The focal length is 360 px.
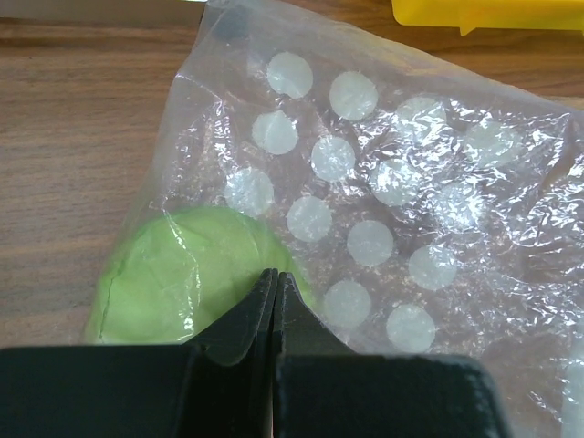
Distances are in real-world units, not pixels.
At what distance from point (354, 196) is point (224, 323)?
0.15 meters

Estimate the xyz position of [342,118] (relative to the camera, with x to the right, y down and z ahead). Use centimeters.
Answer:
(2.7, -6.3, 21.7)

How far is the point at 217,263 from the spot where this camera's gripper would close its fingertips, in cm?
2.7

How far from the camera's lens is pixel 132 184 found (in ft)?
0.65

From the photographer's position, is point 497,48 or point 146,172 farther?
point 497,48

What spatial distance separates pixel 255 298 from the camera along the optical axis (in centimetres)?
10.8

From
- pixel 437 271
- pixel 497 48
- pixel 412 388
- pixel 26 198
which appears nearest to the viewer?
pixel 412 388

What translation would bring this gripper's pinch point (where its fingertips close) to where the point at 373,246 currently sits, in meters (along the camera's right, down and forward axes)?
(0.054, -0.009, 0.070)

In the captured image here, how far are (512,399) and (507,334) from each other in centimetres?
4.1

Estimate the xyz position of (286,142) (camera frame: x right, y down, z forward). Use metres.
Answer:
(-0.007, -0.048, 0.215)

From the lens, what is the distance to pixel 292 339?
0.261 feet

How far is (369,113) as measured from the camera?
0.719 ft

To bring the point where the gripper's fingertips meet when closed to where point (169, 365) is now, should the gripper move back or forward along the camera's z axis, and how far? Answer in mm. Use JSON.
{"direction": "back", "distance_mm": 116}

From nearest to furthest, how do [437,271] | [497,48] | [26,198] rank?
[26,198] < [437,271] < [497,48]

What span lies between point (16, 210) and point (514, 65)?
354mm

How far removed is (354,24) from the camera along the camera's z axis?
23.8 cm

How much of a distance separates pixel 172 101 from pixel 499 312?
24.0 centimetres

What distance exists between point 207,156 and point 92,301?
10.2 cm

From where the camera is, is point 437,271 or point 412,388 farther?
point 437,271

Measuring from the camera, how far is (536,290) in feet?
0.76

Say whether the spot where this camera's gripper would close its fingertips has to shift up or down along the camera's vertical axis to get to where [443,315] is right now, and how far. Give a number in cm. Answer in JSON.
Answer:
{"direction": "down", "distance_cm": 3.4}

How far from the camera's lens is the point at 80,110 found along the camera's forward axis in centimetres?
19.0

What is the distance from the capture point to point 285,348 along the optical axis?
7.4cm

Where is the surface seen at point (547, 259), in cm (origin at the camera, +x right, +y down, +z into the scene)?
(16.8, 2.5, 23.7)

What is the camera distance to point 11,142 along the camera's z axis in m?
0.18

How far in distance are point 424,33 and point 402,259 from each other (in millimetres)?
167

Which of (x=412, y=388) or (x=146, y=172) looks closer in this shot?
(x=412, y=388)
